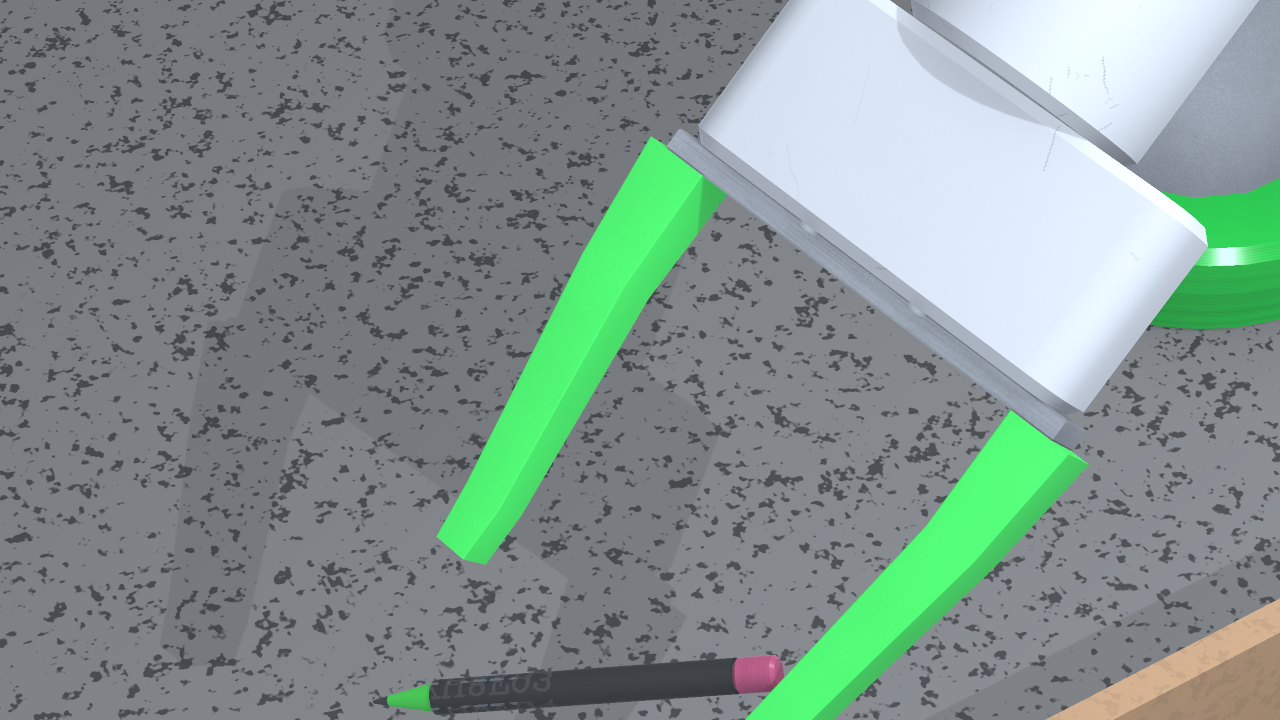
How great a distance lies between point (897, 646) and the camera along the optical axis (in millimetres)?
741

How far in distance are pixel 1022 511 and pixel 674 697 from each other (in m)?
0.10

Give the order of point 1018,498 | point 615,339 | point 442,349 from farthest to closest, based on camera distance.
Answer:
point 442,349, point 615,339, point 1018,498

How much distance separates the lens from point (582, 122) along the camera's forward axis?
1.11m

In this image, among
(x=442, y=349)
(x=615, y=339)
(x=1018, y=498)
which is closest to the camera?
(x=1018, y=498)

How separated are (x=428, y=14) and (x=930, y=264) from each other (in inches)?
18.11

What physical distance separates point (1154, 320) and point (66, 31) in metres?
0.41

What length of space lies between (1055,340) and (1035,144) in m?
0.05

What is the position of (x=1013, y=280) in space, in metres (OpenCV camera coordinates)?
(0.085, -0.018, 0.728)

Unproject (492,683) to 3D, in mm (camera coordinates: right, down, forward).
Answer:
(-36, 79, 775)

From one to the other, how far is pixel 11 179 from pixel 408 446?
194 millimetres

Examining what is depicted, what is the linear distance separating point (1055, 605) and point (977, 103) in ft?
0.82

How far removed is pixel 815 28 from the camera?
0.76m

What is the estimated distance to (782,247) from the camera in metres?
1.07

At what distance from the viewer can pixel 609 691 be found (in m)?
0.76

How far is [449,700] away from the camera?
778 millimetres

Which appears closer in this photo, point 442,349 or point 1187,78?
point 1187,78

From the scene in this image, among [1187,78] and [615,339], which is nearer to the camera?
[1187,78]

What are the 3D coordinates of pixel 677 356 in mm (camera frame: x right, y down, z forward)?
(12, -1, 1027)

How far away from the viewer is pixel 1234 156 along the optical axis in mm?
1021

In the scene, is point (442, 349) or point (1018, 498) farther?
point (442, 349)

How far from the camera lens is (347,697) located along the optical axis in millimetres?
921

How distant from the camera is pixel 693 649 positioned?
0.94 m
